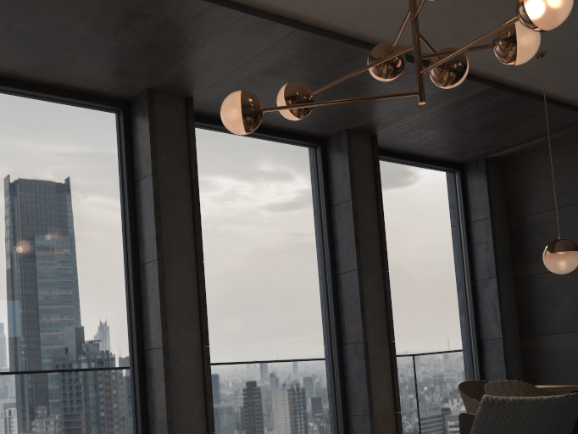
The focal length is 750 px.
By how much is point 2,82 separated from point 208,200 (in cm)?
170

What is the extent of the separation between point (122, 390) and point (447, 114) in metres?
3.46

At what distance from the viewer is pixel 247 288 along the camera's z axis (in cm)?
586

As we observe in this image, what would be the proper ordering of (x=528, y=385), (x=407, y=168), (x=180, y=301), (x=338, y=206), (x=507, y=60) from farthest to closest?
(x=407, y=168) → (x=338, y=206) → (x=180, y=301) → (x=528, y=385) → (x=507, y=60)

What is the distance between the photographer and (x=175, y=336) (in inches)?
198

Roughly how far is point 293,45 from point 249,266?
180cm

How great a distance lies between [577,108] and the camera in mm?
6694

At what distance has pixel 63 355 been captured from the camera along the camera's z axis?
15.6 ft

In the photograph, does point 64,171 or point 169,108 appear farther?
point 169,108

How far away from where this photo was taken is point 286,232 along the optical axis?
625 centimetres

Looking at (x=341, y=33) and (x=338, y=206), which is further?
(x=338, y=206)

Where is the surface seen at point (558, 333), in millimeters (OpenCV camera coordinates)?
(2574, 1123, 7290)

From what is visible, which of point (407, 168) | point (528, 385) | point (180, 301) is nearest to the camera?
point (528, 385)

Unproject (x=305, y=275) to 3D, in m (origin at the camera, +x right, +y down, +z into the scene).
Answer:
(0.14, 0.49, 6.28)

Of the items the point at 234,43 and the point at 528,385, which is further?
the point at 234,43

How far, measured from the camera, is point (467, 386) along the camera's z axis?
5.57 metres

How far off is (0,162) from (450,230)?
4522 mm

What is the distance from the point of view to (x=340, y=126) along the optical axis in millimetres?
6467

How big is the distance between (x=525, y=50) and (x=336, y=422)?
149 inches

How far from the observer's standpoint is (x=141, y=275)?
5202mm

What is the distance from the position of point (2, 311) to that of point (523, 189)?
528 centimetres

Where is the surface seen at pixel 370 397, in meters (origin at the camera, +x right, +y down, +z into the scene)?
(0.67, 1.47, 6.06)

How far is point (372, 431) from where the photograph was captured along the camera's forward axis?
598 cm
